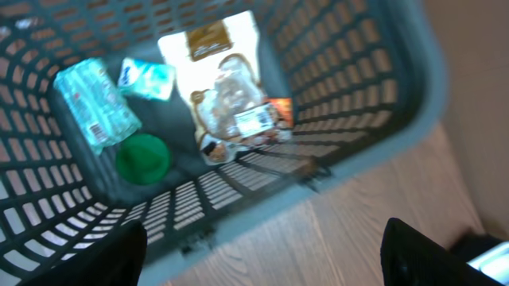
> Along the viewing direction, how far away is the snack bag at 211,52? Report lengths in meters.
0.408m
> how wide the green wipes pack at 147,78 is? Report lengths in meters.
0.054m
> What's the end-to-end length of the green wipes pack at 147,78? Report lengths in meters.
0.076m
